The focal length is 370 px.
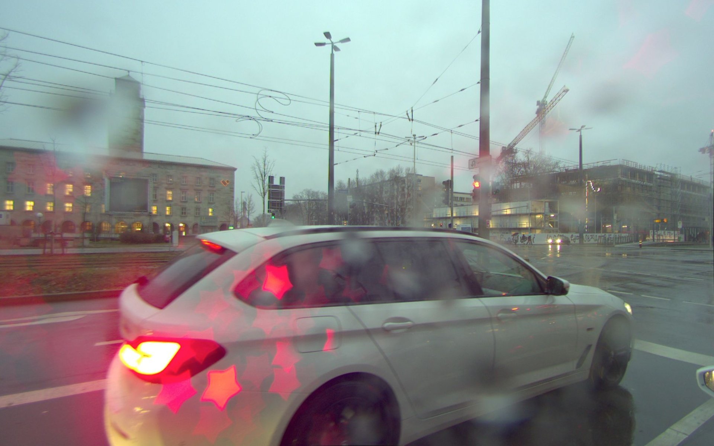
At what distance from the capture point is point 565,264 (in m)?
3.71

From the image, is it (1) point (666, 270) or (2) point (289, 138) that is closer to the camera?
(2) point (289, 138)

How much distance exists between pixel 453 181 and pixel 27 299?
13.7 metres

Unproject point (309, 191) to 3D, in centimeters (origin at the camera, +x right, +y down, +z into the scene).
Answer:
(-34, -23, 249)

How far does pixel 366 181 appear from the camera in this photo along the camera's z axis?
23.8 meters

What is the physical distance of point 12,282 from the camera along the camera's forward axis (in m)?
7.41

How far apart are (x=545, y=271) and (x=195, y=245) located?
135 inches

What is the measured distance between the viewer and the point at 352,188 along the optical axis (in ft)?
78.3

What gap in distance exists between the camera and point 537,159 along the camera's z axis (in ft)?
46.7

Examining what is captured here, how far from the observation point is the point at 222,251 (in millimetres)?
1977

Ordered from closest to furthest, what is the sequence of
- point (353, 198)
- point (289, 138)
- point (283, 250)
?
point (283, 250), point (289, 138), point (353, 198)

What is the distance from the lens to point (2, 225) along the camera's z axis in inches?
2883

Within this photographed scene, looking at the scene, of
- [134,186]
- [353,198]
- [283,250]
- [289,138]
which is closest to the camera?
[283,250]

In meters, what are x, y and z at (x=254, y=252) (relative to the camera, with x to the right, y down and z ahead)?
(-0.58, 0.14, 1.99)

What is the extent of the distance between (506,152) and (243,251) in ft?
47.7

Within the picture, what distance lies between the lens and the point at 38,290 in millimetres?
6945

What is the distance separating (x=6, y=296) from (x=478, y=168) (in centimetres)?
1445

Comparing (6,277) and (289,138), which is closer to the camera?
(289,138)

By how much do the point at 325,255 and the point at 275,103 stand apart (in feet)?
3.01

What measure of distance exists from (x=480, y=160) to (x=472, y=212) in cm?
208

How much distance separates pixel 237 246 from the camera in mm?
1992

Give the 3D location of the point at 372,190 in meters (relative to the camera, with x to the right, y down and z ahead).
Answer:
(0.82, -2.25, 23.91)

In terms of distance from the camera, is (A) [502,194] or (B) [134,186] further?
(B) [134,186]
